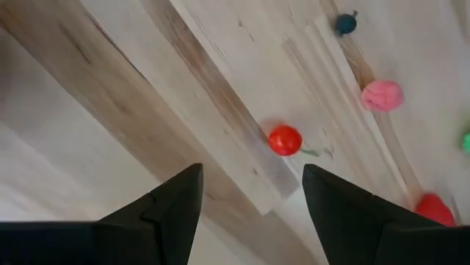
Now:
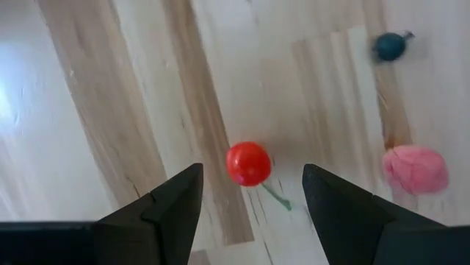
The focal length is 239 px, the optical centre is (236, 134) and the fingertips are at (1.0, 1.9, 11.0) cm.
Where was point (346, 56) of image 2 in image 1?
[319, 39]
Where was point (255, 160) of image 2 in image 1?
[290, 136]
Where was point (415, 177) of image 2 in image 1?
[386, 101]
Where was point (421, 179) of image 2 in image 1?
[390, 101]
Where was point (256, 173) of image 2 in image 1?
[294, 145]
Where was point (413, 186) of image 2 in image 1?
[387, 107]
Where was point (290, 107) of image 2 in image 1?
[295, 89]
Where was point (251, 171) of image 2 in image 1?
[290, 145]
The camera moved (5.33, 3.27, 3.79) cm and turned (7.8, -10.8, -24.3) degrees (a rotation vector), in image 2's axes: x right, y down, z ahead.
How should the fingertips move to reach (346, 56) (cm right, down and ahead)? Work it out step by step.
Match in image 1: (319, 39)
Lens distortion: small
Corrected for the turn = (319, 39) rotated by (-7.8, 10.8, 24.3) degrees = (397, 121)
Shift in y = 121 - 56 = 65 px
Pixels from centre = 121 - 134 = -13 px
Depth = (focal length * move down - pixels from centre * move ahead) / shift = (239 * 3.27 - (-13) * 3.79) / 65 = (781.53 - (-49.27)) / 65 = 830.8 / 65 = 12.8 cm
Right of the camera = (x - centre x) * depth / focal length = (346 - 236) * 12.8 / 239 = 5.9 cm
Down from the camera = (y - centre y) * depth / focal length = (56 - 134) * 12.8 / 239 = -4.2 cm
Offset = (right, down, depth) - fingertips = (5.9, -4.2, 12.8) - (1.0, 1.9, 11.0) = (4.9, -6.1, 1.8) cm
If I closed now, would that point be between the fingertips? no
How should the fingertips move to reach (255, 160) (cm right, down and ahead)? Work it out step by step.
Match in image 1: (290, 136)
Lens distortion: small
Corrected for the turn = (290, 136) rotated by (-7.8, 10.8, 24.3) degrees = (327, 203)
Shift in x = 327 - 255 = 72 px
Pixels from centre = 327 - 236 = 91 px
Depth = (focal length * move right - pixels from centre * move ahead) / shift = (239 * 5.33 - 91 * 3.79) / 72 = (1273.87 - 344.89) / 72 = 928.98 / 72 = 12.9 cm
Right of the camera = (x - centre x) * depth / focal length = (255 - 236) * 12.9 / 239 = 1.0 cm
Down from the camera = (y - centre y) * depth / focal length = (160 - 134) * 12.9 / 239 = 1.4 cm
Offset = (right, down, depth) - fingertips = (1.0, 1.4, 12.9) - (1.0, 1.9, 11.0) = (0.0, -0.5, 1.9) cm
If I closed now, would that point be between the fingertips? no
